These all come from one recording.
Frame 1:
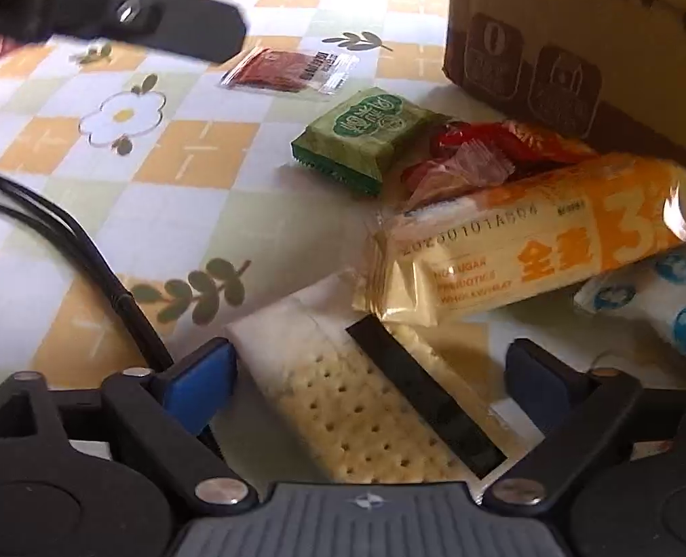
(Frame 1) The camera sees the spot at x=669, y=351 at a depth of 0.148 m.
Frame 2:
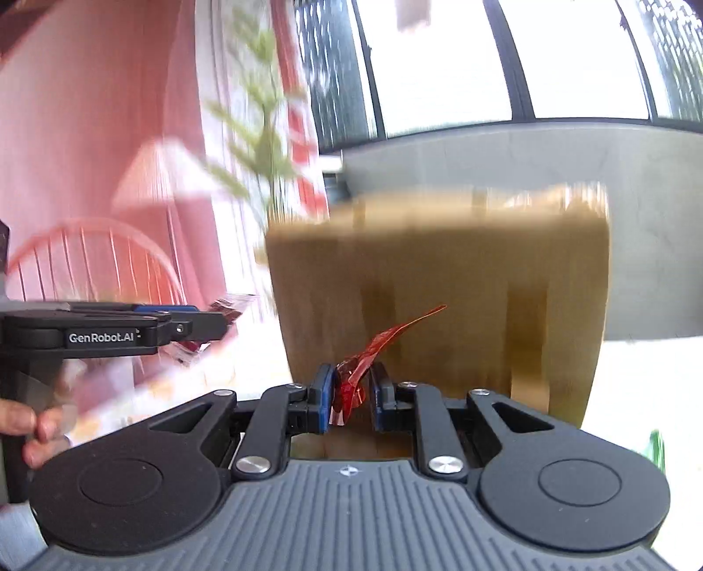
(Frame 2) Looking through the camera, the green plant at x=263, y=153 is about 0.733 m away.
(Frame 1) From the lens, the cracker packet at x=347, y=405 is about 0.127 m away.
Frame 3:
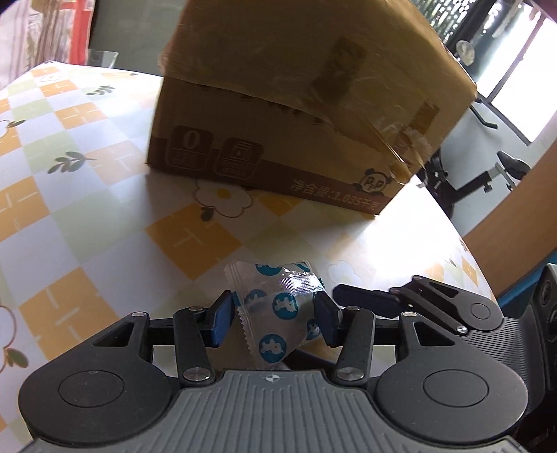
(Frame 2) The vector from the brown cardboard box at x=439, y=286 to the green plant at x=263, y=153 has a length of 0.666 m.
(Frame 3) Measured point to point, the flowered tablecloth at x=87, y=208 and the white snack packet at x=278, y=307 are 0.155 m apart.
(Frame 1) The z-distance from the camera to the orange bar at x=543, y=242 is 0.144 m.
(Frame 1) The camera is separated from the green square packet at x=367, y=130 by 0.217 m.
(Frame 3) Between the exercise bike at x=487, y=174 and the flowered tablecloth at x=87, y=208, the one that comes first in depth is the flowered tablecloth.
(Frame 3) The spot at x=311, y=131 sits 0.207 m from the camera.
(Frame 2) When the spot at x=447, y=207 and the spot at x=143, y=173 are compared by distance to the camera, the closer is the spot at x=447, y=207.
